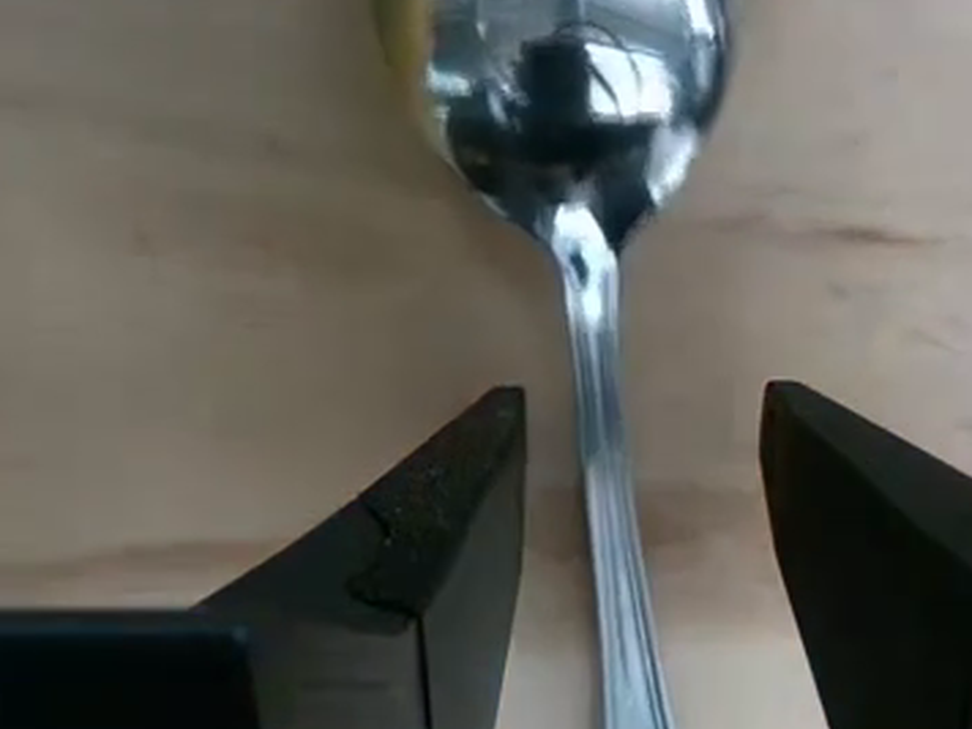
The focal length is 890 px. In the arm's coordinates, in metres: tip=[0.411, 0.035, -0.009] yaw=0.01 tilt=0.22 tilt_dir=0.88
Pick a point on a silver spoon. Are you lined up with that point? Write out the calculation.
Silver spoon: at (555, 15)
Going straight down, the gripper lands at: (644, 411)
Gap right in the image ≈ -0.013 m
Gap up in the image ≈ 0.048 m
Image right, in the arm's axes = (cos(yaw), sin(yaw)) = (cos(0.01), sin(0.01)) = (1.000, 0.010)
Image up, in the arm's axes = (-sin(yaw), cos(yaw)) = (-0.010, 1.000)
Move = gap right * image right + gap up * image up = -0.013 * (1.000, 0.010) + 0.048 * (-0.010, 1.000) = (-0.013, 0.048) m
Target = tip + move = (0.411, 0.035) + (-0.013, 0.048) = (0.398, 0.083) m
Distance to move = sqrt((-0.013)^2 + 0.048^2) = 0.050 m
Lined up (within 0.02 m)? 0.050 >= 0.02, so no
